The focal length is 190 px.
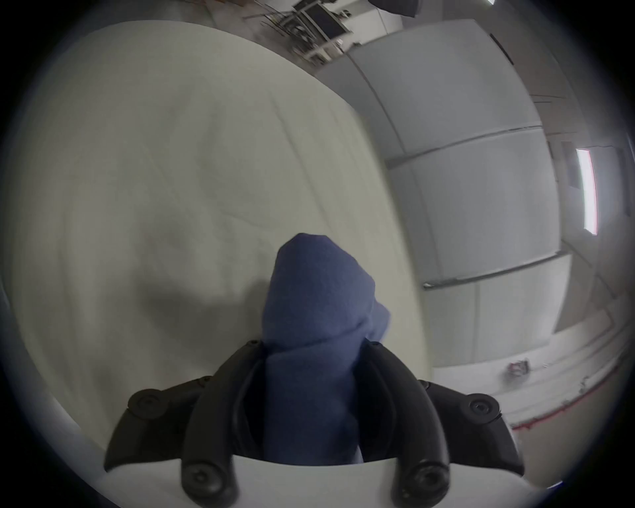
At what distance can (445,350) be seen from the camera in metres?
1.493

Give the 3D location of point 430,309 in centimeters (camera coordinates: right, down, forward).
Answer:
(100.1, 48.3, 142.4)

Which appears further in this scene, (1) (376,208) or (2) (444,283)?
(2) (444,283)

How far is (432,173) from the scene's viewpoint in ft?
3.476

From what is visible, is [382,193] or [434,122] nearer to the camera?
[382,193]

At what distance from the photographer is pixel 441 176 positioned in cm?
103.6

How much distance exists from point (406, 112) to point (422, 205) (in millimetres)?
679

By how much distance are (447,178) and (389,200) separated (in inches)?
28.65

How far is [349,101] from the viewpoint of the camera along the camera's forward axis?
1080 mm

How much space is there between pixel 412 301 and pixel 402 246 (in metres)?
0.235

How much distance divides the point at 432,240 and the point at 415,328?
0.818m

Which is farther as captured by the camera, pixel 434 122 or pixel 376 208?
pixel 434 122

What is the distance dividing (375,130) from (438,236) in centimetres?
89.5

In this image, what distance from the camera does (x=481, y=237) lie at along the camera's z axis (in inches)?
40.62

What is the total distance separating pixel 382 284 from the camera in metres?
0.422

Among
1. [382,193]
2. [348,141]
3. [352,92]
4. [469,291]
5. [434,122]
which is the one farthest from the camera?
[469,291]

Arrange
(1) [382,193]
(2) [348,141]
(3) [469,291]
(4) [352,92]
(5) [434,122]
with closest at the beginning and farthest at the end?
1. (2) [348,141]
2. (1) [382,193]
3. (5) [434,122]
4. (4) [352,92]
5. (3) [469,291]

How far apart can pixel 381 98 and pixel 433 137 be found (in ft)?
1.507

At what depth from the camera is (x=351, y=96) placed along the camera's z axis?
3.470 feet

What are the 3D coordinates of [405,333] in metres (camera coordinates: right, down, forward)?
(0.284, 0.253, 0.527)

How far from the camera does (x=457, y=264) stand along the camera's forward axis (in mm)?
1193

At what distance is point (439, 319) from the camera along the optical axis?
4.644ft

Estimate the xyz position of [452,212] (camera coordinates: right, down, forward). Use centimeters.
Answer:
(95.9, -30.0, 108.8)
